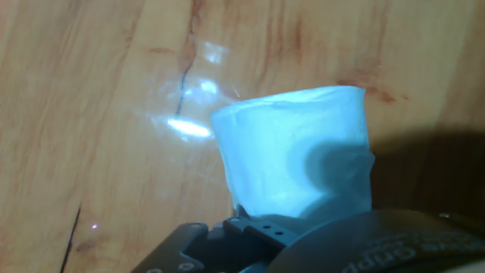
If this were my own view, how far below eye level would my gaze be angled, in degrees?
About 89 degrees

